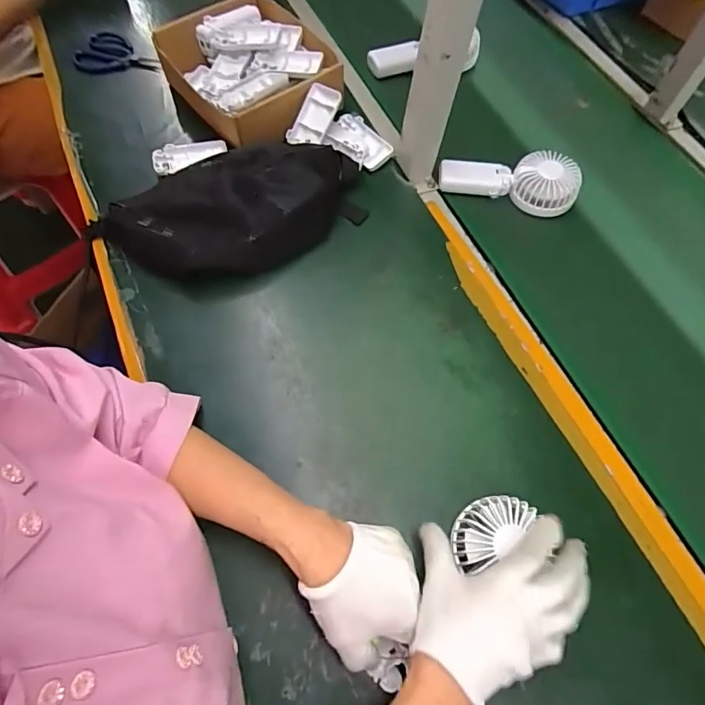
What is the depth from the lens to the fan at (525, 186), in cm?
64.1
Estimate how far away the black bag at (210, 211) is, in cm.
55.5
